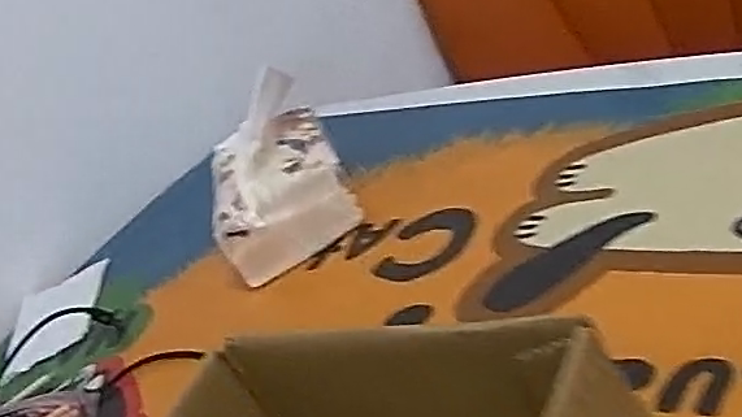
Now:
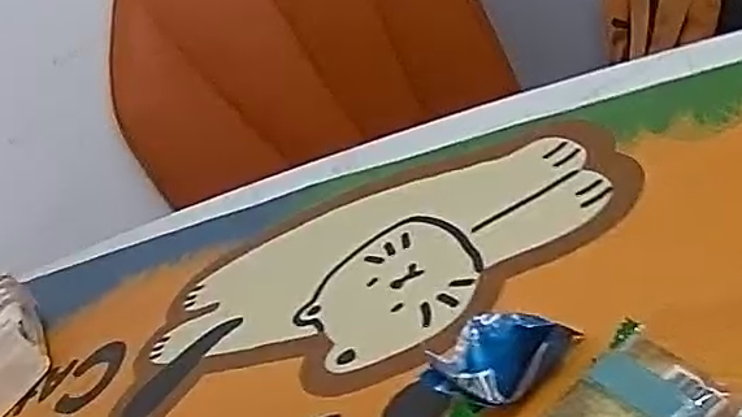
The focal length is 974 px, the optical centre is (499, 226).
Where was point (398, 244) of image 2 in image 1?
out of view
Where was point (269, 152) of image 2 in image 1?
[567, 34]
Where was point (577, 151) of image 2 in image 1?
out of view
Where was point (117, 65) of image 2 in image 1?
out of view
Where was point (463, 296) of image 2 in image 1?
out of view
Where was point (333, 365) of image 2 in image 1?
out of view
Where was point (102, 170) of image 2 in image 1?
[384, 17]
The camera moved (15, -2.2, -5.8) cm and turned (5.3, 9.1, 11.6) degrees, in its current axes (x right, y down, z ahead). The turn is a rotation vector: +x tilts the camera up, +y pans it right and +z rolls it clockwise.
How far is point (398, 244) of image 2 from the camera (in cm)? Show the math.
In image 1: out of view, so can't triangulate
Depth by eye: about 51.4 cm
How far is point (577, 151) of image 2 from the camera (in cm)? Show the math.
In image 1: out of view, so can't triangulate
Depth by eye: about 49.2 cm
